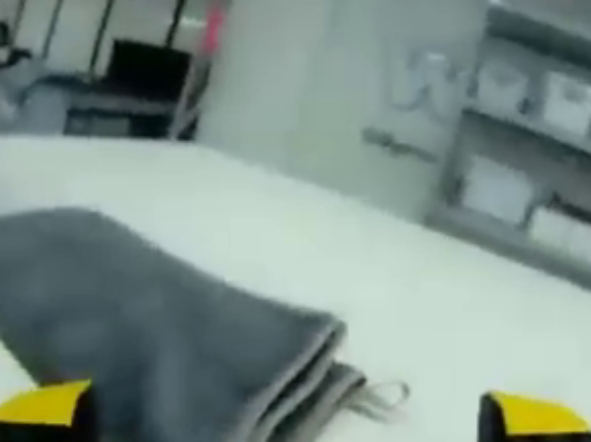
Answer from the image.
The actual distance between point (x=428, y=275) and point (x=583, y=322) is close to 33 cm.
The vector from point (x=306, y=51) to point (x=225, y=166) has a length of 226 cm.
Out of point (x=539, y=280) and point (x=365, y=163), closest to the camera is point (x=539, y=280).
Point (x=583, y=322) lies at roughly 65 cm from the camera.
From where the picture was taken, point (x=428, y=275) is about 68 cm away.
